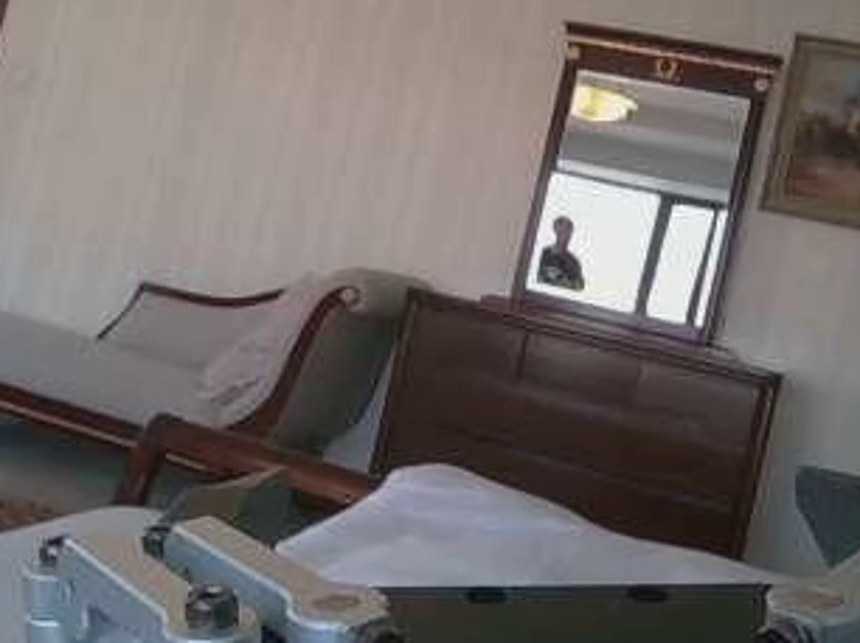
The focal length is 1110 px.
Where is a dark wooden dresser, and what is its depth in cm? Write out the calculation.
Position in the image: (633, 431)
Edge pixels: (391, 377), (764, 463)
Size in the image = sqrt((764 - 391)^2 + (463 - 377)^2) = 383 px
Physical size ≈ 111.0 cm
Depth = focal length * physical size / size in the image = 1110 * 111.0 / 383 = 321.7 cm
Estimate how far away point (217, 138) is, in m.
4.052
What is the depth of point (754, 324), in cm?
354.8
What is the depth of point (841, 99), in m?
3.538
